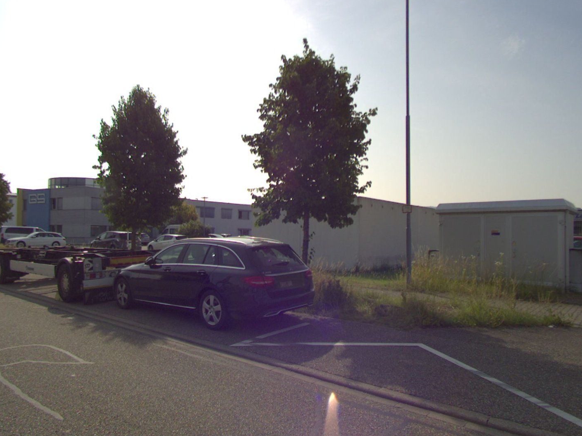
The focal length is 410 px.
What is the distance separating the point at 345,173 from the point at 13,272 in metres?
10.6

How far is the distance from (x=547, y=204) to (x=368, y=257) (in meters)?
7.50

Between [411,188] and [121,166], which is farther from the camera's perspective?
[121,166]

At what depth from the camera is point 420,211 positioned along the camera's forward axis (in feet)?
70.7

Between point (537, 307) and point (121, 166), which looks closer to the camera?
point (537, 307)

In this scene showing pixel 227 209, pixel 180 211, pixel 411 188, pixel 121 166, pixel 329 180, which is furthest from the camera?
pixel 227 209

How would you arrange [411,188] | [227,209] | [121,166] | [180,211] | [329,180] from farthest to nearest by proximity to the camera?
1. [227,209]
2. [180,211]
3. [121,166]
4. [411,188]
5. [329,180]

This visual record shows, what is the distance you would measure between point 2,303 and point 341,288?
7753 mm

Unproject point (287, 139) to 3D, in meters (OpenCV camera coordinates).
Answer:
(-0.09, -1.53, 8.26)

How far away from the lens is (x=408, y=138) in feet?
36.9

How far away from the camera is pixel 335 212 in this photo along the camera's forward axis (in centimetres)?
860

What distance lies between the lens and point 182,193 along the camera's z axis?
44.8 ft

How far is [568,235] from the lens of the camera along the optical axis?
34.3 feet

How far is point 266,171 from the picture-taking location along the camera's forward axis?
946 centimetres

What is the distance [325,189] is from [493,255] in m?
5.72

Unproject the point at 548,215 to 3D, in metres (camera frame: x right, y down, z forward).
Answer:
(6.22, -0.04, 10.57)

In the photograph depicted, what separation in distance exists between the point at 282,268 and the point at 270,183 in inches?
142

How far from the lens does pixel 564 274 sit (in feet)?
33.9

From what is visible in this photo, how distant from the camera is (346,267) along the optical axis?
16944 millimetres

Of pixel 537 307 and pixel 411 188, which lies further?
pixel 411 188

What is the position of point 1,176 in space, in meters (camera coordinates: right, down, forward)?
(-17.39, -2.45, 23.25)

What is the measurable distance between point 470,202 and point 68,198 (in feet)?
160

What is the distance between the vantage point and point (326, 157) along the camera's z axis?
29.2ft
